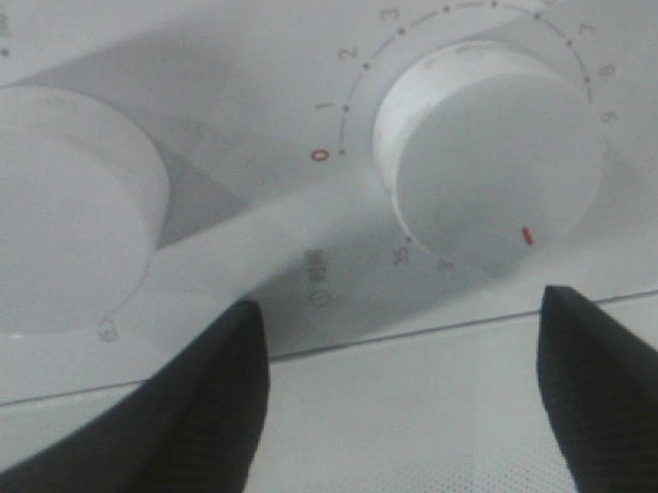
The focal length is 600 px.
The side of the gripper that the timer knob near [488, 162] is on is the right.
